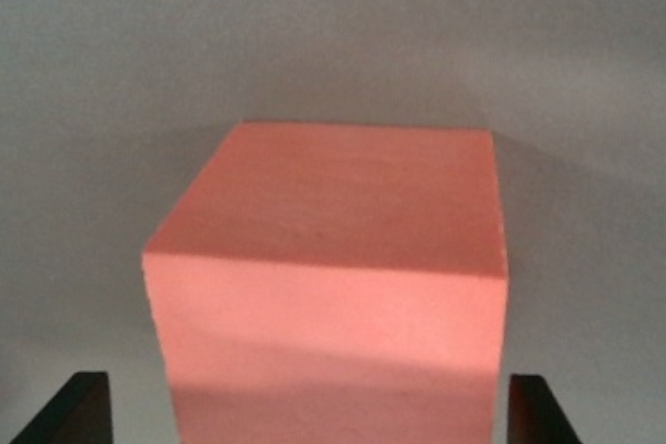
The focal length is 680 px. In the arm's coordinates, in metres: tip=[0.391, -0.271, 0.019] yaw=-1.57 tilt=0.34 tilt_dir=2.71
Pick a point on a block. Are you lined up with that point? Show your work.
Block: pixel (329, 278)
Spot straight below the gripper: (309, 412)
Error right in the image ~ 0.012 m
Error up in the image ~ 0.059 m
Image right, in the arm's axes = (cos(yaw), sin(yaw)) = (cos(-1.57), sin(-1.57)) = (0.001, -1.000)
Image up, in the arm's axes = (-sin(yaw), cos(yaw)) = (1.000, 0.001)
Move = error right * image right + error up * image up = 0.012 * (0.001, -1.000) + 0.059 * (1.000, 0.001) = (0.059, -0.012) m
Target = tip + move = (0.391, -0.271) + (0.059, -0.012) = (0.450, -0.283) m
Distance to move = sqrt(0.059**2 + (-0.012)**2) = 0.060 m
Lined up (within 0.02 m)? 0.060 >= 0.02, so no
